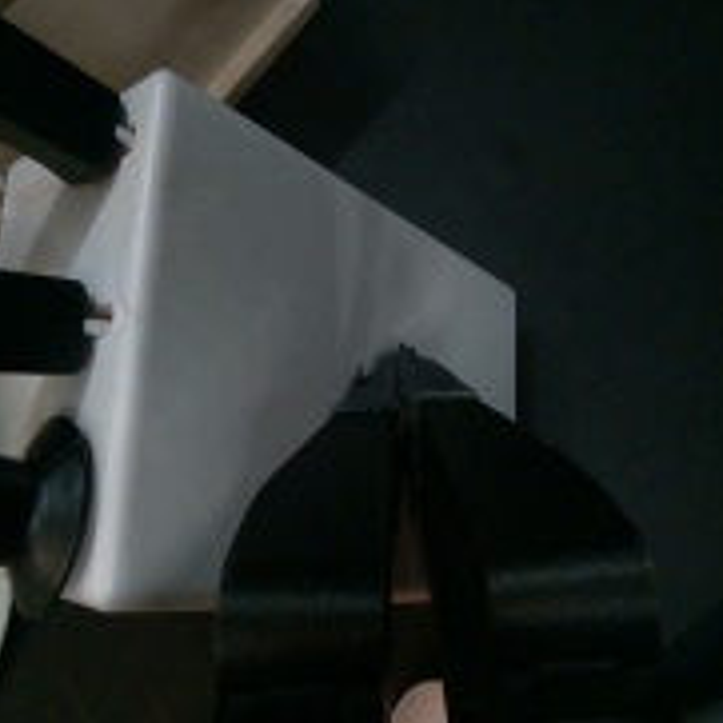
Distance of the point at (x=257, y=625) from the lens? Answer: 72 millimeters
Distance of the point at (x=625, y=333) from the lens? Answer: 203 millimeters
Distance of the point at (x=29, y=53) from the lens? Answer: 86 millimeters
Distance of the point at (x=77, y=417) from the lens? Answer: 94 millimeters
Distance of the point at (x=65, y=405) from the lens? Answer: 96 millimeters
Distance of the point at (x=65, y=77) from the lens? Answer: 90 millimeters
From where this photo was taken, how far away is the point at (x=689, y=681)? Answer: 184 millimeters
